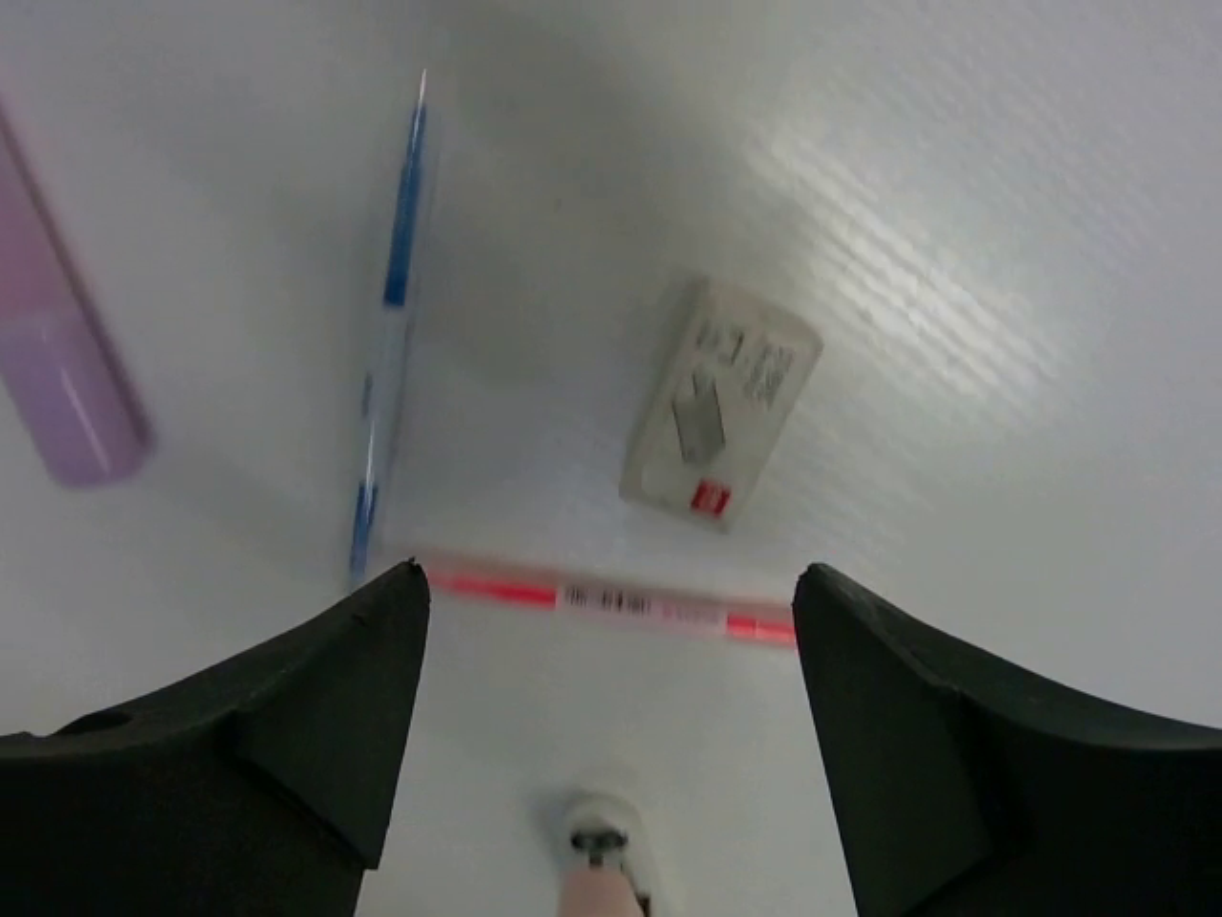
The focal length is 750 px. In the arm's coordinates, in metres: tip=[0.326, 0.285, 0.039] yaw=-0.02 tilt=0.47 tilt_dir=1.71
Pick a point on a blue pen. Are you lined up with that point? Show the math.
Blue pen: at (388, 363)
Where the gripper would land: (627, 476)
Offset right in the picture ≈ -0.062 m
Offset up in the picture ≈ 0.029 m
Picture right, in the arm's axes = (cos(yaw), sin(yaw)) = (cos(-0.02), sin(-0.02)) = (1.000, -0.020)
Picture up, in the arm's axes = (-sin(yaw), cos(yaw)) = (0.020, 1.000)
Move = offset right × picture right + offset up × picture up = -0.062 × (1.000, -0.020) + 0.029 × (0.020, 1.000) = (-0.061, 0.030) m
Goal = tip + move = (0.326, 0.285) + (-0.061, 0.030) = (0.265, 0.315) m
Length of the move = √((-0.061)² + 0.030²) = 0.068 m
Lined up (within 0.02 m)? 0.068 ≥ 0.02, so no
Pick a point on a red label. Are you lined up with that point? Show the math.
Red label: at (711, 499)
Where the gripper would land: (627, 476)
Offset right in the picture ≈ 0.021 m
Offset up in the picture ≈ -0.004 m
Picture right, in the arm's axes = (cos(yaw), sin(yaw)) = (cos(-0.02), sin(-0.02)) = (1.000, -0.020)
Picture up, in the arm's axes = (-sin(yaw), cos(yaw)) = (0.020, 1.000)
Move = offset right × picture right + offset up × picture up = 0.021 × (1.000, -0.020) + (-0.004) × (0.020, 1.000) = (0.021, -0.004) m
Goal = tip + move = (0.326, 0.285) + (0.021, -0.004) = (0.347, 0.281) m
Length of the move = √(0.021² + (-0.004)²) = 0.021 m
Lined up (within 0.02 m)? 0.021 ≥ 0.02, so no
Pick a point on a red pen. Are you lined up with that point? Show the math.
Red pen: at (631, 606)
Where the gripper would land: (627, 476)
Offset right in the picture ≈ 0.001 m
Offset up in the picture ≈ -0.042 m
Picture right, in the arm's axes = (cos(yaw), sin(yaw)) = (cos(-0.02), sin(-0.02)) = (1.000, -0.020)
Picture up, in the arm's axes = (-sin(yaw), cos(yaw)) = (0.020, 1.000)
Move = offset right × picture right + offset up × picture up = 0.001 × (1.000, -0.020) + (-0.042) × (0.020, 1.000) = (0.000, -0.042) m
Goal = tip + move = (0.326, 0.285) + (0.000, -0.042) = (0.326, 0.243) m
Length of the move = √(0.000² + (-0.042)²) = 0.042 m
Lined up (within 0.02 m)? 0.042 ≥ 0.02, so no
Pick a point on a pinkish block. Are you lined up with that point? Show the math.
Pinkish block: at (602, 879)
Where the gripper would land: (627, 476)
Offset right in the picture ≈ -0.006 m
Offset up in the picture ≈ -0.130 m
Picture right, in the arm's axes = (cos(yaw), sin(yaw)) = (cos(-0.02), sin(-0.02)) = (1.000, -0.020)
Picture up, in the arm's axes = (-sin(yaw), cos(yaw)) = (0.020, 1.000)
Move = offset right × picture right + offset up × picture up = -0.006 × (1.000, -0.020) + (-0.130) × (0.020, 1.000) = (-0.009, -0.130) m
Goal = tip + move = (0.326, 0.285) + (-0.009, -0.130) = (0.317, 0.155) m
Length of the move = √((-0.009)² + (-0.130)²) = 0.130 m
Lined up (within 0.02 m)? 0.130 ≥ 0.02, so no
